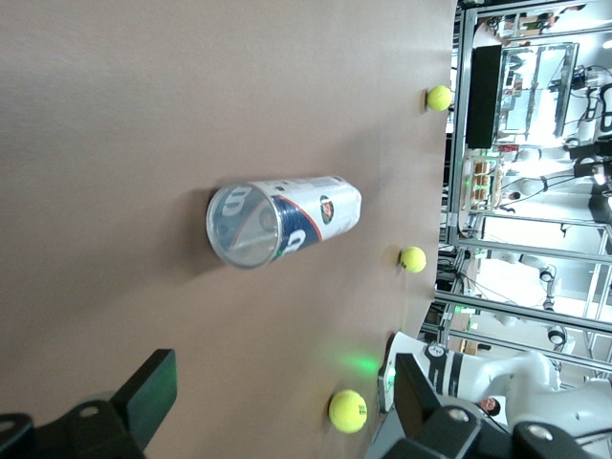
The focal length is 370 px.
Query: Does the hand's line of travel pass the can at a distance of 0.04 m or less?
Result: no
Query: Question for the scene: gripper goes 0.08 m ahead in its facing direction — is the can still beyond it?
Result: yes
